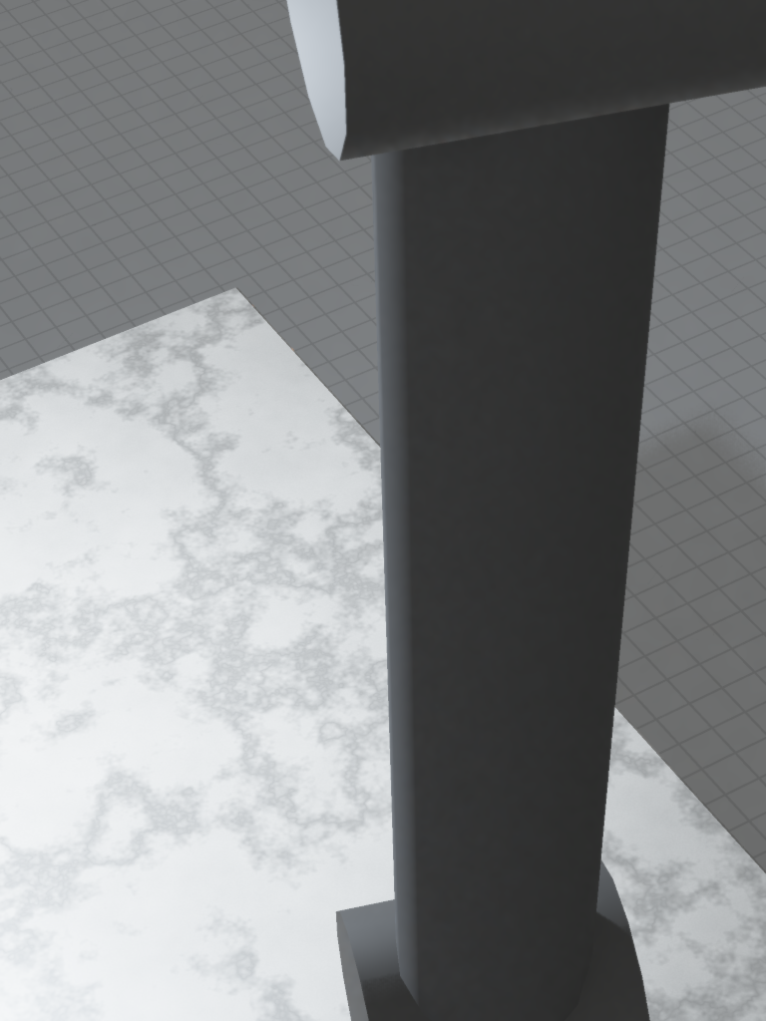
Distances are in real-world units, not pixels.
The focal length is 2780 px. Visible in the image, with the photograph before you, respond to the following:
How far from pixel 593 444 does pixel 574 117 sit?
0.390ft

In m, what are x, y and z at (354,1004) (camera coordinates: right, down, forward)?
(-0.010, 0.174, 0.980)

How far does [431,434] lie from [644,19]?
6.07 inches

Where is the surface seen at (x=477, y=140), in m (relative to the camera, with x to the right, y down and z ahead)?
(0.020, -0.078, 0.582)

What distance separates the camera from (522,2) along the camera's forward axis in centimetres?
53.7

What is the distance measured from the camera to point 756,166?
2.963m

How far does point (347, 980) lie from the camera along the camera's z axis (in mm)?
992

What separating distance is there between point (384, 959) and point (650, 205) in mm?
388

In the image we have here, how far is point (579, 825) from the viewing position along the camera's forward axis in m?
0.830

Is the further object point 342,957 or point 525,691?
point 342,957

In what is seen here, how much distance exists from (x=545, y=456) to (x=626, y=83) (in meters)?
0.132

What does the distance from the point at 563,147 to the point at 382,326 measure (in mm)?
93

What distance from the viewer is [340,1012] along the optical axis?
1.159 metres

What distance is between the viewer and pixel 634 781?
124.4 cm

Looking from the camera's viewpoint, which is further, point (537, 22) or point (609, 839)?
point (609, 839)

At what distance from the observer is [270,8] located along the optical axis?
10.670 feet

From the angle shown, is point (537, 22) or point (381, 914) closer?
point (537, 22)

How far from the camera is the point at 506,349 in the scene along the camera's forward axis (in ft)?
2.086

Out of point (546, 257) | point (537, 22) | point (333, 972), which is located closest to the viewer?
point (537, 22)

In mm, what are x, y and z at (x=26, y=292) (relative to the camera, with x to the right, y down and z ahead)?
(-369, -226, 2878)

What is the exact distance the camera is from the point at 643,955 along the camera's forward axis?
1172 mm

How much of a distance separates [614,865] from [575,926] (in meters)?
0.327

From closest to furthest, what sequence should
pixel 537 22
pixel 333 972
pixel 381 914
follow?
pixel 537 22 → pixel 381 914 → pixel 333 972
